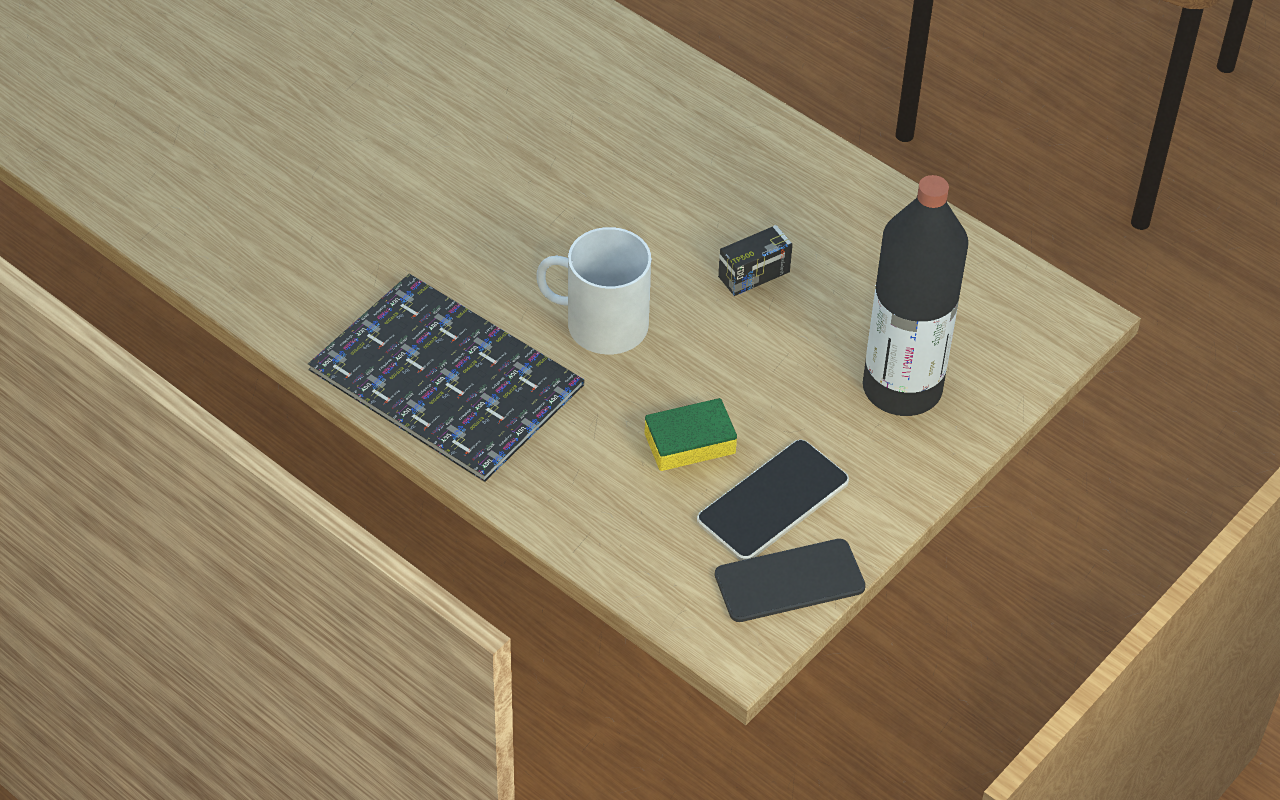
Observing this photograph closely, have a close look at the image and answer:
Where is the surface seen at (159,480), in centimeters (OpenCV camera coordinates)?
(-41.6, 7.0, 228.3)

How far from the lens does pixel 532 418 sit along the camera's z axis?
2.824m

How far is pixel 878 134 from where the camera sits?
4000mm

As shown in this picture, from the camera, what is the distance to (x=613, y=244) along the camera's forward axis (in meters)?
2.887

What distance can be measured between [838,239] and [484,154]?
42.8cm

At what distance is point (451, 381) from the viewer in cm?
285.4

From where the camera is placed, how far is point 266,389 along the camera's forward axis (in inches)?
143.87

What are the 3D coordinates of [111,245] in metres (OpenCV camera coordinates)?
(-0.598, -0.175, 2.984)

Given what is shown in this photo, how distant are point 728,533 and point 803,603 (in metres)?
0.114

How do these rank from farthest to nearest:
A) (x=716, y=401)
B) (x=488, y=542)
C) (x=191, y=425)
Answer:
(x=488, y=542) > (x=716, y=401) > (x=191, y=425)

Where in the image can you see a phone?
(789, 580)

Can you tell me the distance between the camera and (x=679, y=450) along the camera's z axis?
2.776 m

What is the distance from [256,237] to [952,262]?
0.819 m

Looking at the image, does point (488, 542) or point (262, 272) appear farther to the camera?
point (488, 542)

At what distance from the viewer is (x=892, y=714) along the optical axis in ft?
10.954

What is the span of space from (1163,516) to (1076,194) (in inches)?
23.68

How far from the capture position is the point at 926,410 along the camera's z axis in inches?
112.39

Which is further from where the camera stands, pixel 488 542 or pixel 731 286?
pixel 488 542
